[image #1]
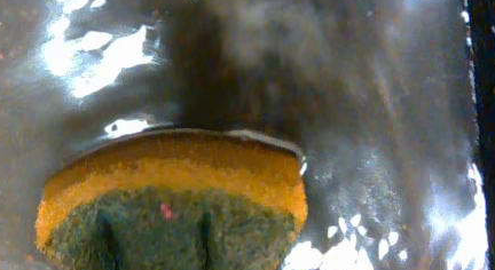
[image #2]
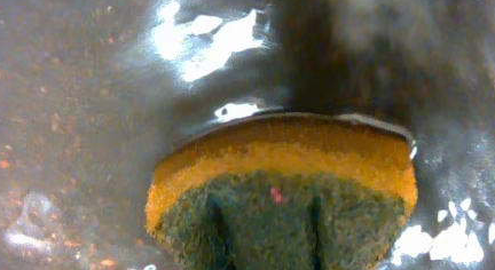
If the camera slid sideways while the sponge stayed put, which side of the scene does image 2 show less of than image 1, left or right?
right

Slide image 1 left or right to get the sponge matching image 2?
right

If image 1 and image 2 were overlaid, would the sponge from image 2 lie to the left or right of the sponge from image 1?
right

